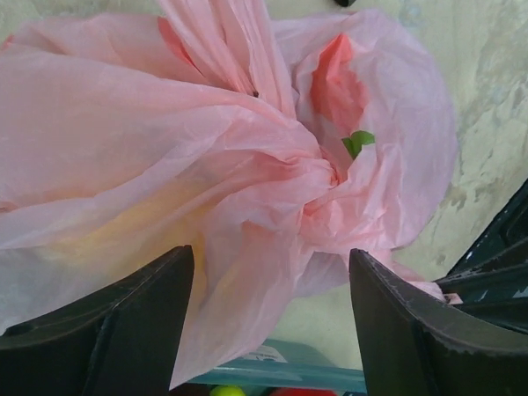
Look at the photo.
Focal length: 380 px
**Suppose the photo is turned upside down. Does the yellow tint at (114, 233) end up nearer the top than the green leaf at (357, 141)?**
yes

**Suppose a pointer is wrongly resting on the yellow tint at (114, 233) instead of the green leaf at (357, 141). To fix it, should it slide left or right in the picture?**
right

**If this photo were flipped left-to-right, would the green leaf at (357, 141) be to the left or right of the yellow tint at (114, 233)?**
left

